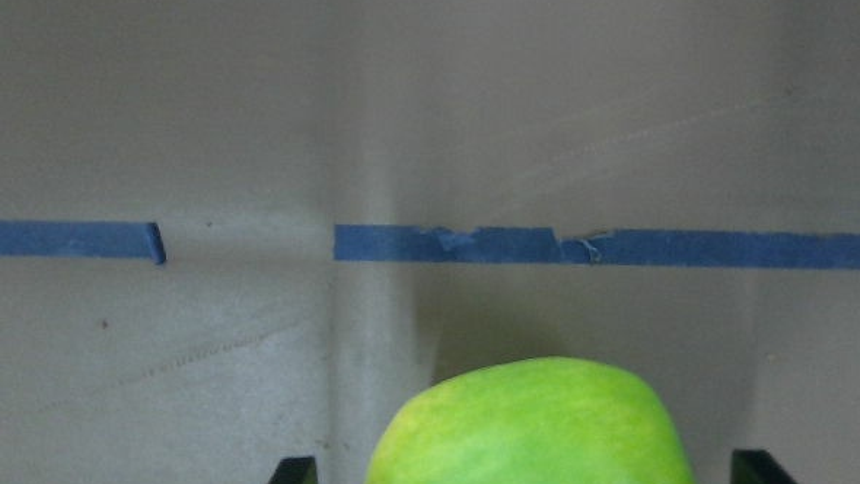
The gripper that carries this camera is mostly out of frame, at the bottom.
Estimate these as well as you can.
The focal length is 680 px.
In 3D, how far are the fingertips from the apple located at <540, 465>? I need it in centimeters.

1.0

